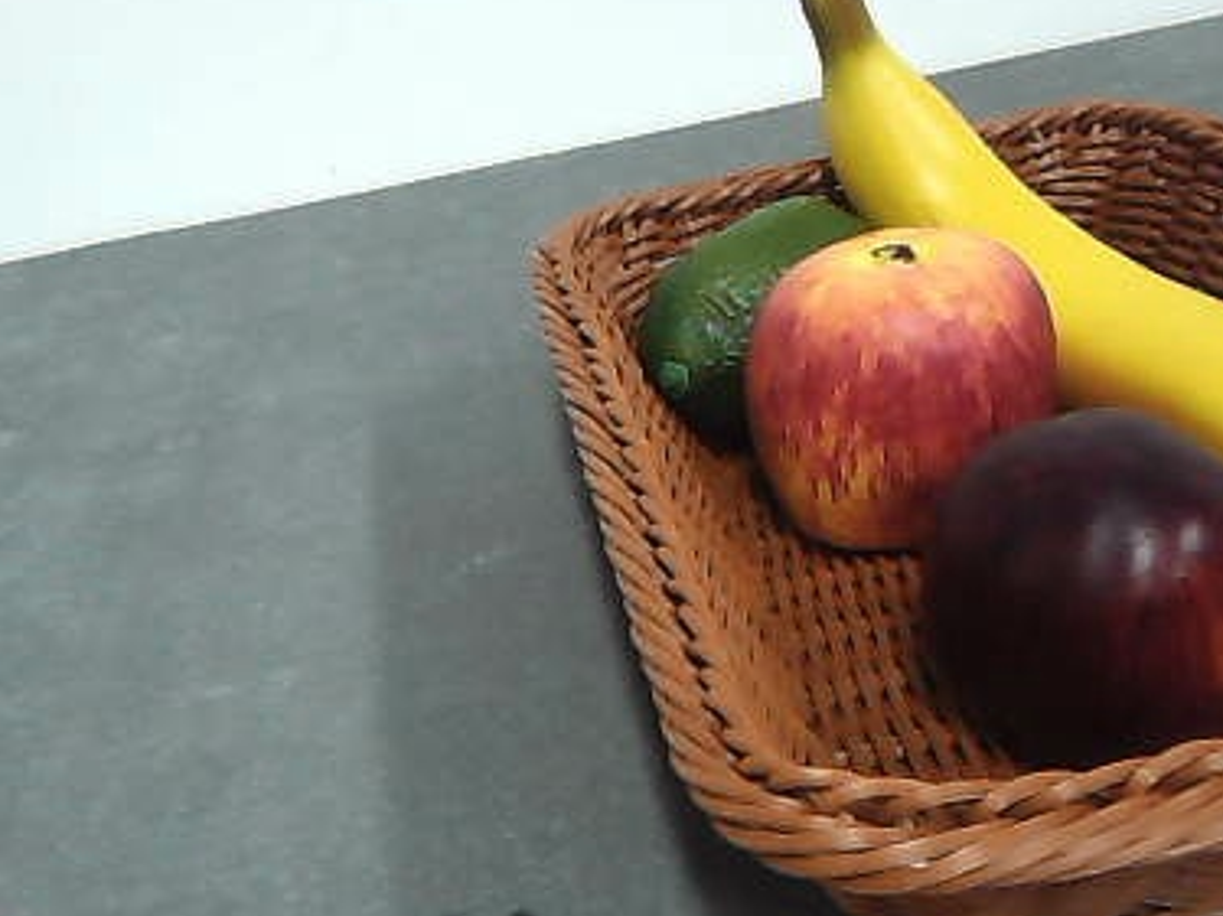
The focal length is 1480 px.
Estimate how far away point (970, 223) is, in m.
0.380
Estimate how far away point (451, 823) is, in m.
0.315
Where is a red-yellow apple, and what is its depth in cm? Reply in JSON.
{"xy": [905, 340], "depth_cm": 31.4}
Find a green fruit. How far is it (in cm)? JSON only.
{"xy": [709, 291], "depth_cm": 38.3}
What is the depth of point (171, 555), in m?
0.435
